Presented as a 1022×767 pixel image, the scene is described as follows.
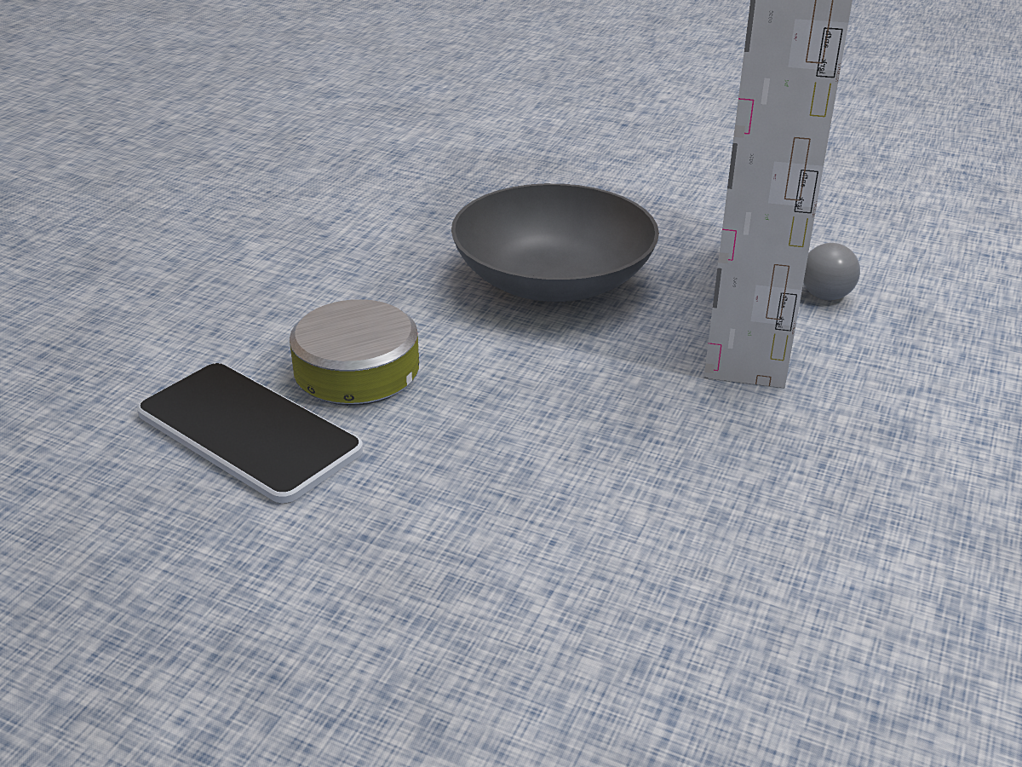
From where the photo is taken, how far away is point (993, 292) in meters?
0.87

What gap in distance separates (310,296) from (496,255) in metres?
0.15

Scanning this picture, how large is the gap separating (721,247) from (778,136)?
0.263 ft

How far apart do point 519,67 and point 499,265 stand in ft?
1.51

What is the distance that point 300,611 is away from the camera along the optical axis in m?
0.60

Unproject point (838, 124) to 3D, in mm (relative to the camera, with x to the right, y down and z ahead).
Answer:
(328, -259, 1139)

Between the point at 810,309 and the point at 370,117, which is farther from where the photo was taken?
the point at 370,117

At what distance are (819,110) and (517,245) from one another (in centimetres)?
31.5

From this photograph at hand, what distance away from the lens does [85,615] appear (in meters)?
0.59

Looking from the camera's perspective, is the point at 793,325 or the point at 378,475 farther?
the point at 793,325

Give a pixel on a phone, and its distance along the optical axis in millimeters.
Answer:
(251, 431), 709 millimeters

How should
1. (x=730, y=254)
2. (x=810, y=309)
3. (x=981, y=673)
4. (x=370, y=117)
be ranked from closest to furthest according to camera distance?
(x=981, y=673) → (x=730, y=254) → (x=810, y=309) → (x=370, y=117)

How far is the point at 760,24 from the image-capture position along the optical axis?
0.63 metres

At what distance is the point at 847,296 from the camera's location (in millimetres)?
864

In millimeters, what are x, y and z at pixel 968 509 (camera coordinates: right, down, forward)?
(268, 73, 665)

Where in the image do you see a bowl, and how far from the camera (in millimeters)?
(554, 240), 921 millimeters

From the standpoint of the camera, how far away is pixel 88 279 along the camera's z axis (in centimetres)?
88.1

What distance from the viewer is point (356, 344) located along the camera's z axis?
742 mm

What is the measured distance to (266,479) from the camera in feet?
2.20
